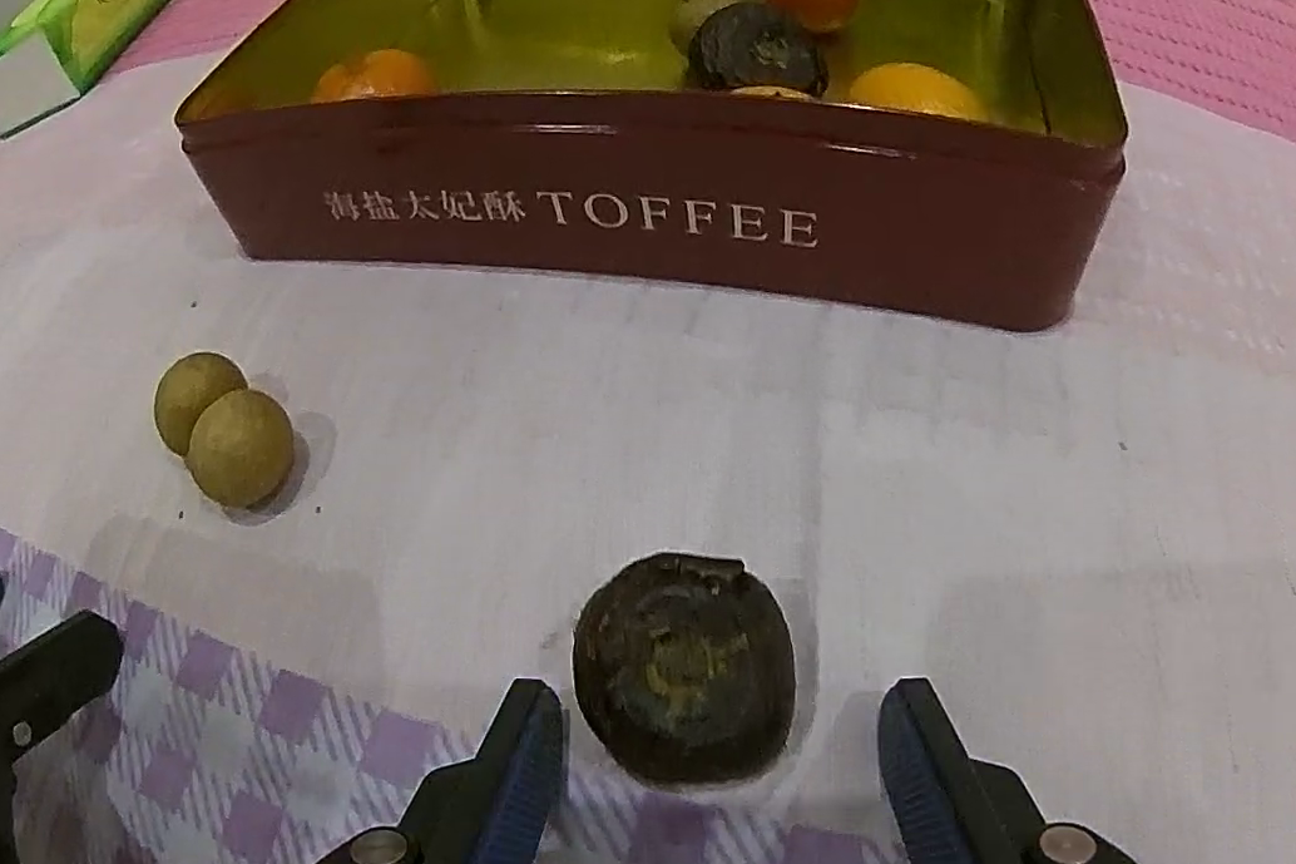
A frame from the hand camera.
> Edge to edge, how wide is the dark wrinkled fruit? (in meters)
0.034 meters
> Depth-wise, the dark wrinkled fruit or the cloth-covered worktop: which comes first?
the dark wrinkled fruit
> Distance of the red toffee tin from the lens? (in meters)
0.157 meters
